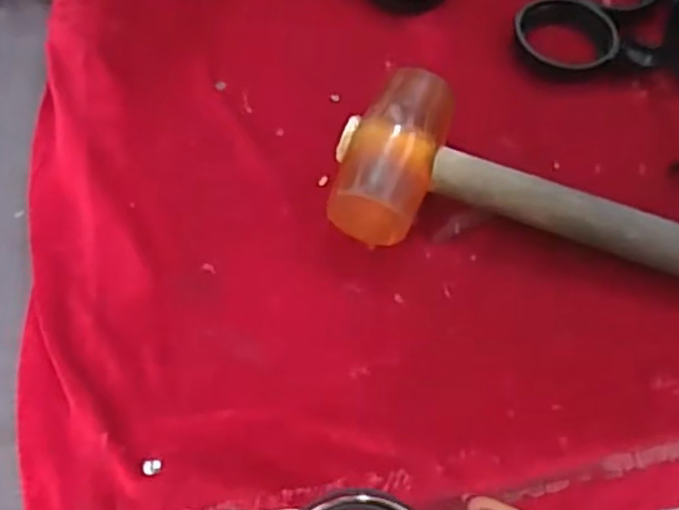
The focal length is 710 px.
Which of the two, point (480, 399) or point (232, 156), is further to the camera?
point (232, 156)

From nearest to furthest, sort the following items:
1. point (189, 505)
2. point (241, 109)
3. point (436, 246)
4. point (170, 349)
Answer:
point (189, 505) < point (170, 349) < point (436, 246) < point (241, 109)

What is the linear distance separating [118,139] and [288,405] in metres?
0.22

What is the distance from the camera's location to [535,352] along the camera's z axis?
1.337 feet

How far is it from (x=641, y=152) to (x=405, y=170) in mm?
175

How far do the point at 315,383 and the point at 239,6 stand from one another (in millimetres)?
312

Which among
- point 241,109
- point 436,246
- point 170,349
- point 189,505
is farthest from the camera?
point 241,109

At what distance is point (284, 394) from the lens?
39.3cm

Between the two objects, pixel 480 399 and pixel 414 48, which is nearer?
pixel 480 399

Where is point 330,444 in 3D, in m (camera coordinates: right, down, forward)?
(-0.005, 0.102, 0.380)

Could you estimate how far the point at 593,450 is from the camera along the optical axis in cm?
38.2

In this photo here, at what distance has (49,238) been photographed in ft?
1.43

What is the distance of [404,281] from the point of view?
0.43 m

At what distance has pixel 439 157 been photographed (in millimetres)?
431

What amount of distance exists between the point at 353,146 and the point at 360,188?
1.26 inches

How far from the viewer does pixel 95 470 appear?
1.197 feet

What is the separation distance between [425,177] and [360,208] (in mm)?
45

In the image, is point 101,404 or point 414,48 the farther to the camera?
point 414,48

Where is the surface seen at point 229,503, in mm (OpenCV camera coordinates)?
(-57, 129, 364)

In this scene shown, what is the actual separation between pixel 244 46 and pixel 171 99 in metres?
0.07

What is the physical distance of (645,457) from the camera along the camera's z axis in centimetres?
38.6

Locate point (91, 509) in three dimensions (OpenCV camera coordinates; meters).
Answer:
(-0.127, 0.130, 0.357)

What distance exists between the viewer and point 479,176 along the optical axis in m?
0.43
